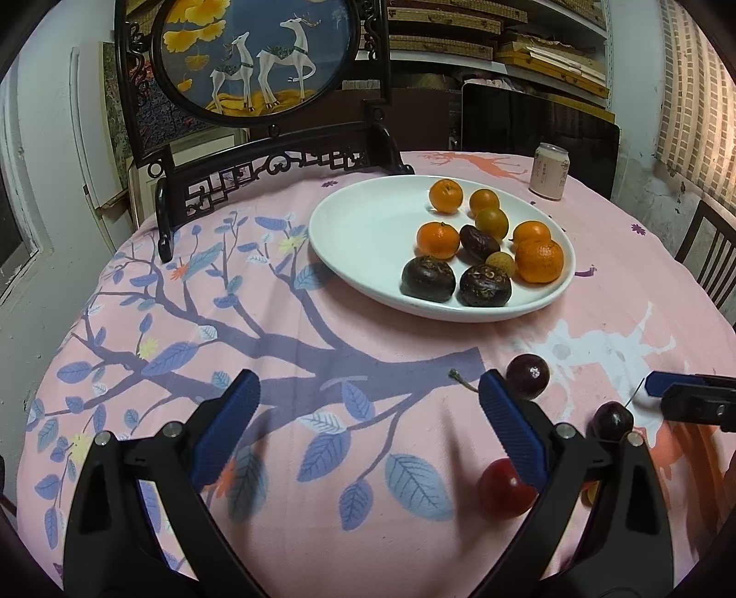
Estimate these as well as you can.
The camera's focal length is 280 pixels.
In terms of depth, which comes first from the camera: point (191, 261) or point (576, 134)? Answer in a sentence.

Of point (191, 261) and point (576, 134), the shallower in depth is point (191, 261).

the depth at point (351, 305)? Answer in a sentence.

From where the picture was taken, point (351, 305) is about 216mm away.

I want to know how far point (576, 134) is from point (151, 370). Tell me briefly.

Straight-line distance, point (576, 134) to point (151, 370): 1611mm.

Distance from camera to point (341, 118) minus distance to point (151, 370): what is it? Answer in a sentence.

The depth of point (341, 118) minus the depth of point (151, 370) comes out to 800mm.

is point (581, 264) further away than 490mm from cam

no

